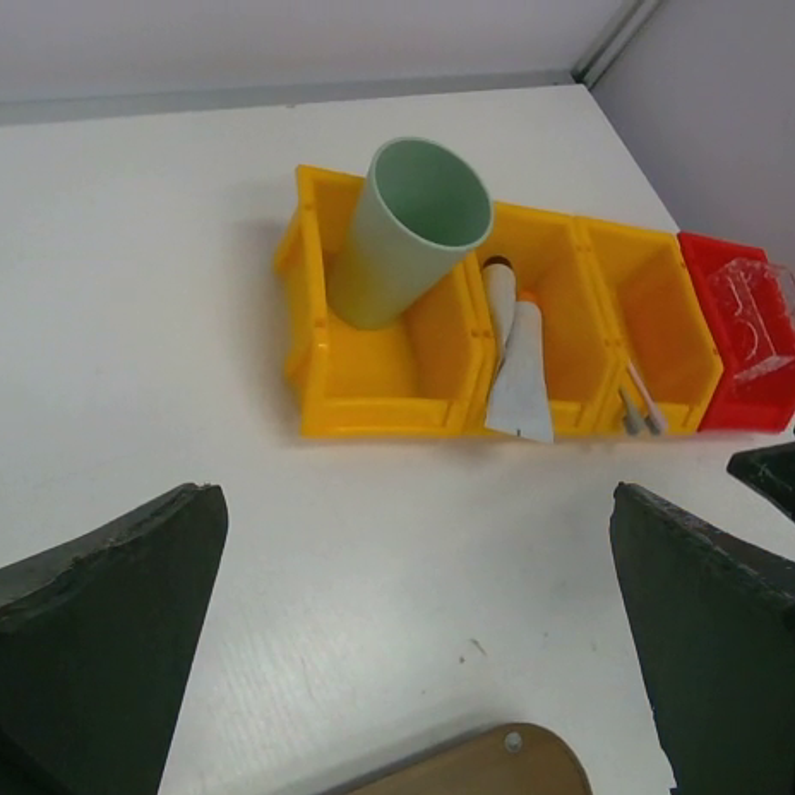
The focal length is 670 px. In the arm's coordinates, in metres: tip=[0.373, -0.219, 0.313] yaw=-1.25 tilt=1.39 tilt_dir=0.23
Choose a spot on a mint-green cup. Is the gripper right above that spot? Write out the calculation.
Mint-green cup: at (424, 213)
Going straight down, the gripper lands at: (200, 665)
Offset right in the picture: about 0.095 m
Offset up in the picture: about 0.301 m
Picture right, in the arm's axes = (cos(yaw), sin(yaw)) = (cos(-1.25), sin(-1.25)) = (0.315, -0.949)
Picture up, in the arm's axes = (-sin(yaw), cos(yaw)) = (0.949, 0.315)
Move = offset right * picture right + offset up * picture up = 0.095 * (0.315, -0.949) + 0.301 * (0.949, 0.315) = (0.316, 0.005) m
Target = tip + move = (0.373, -0.219) + (0.316, 0.005) = (0.689, -0.214) m
Distance to move = sqrt(0.316^2 + 0.005^2) = 0.316 m
Lined up (within 0.02 m)? 0.316 >= 0.02, so no
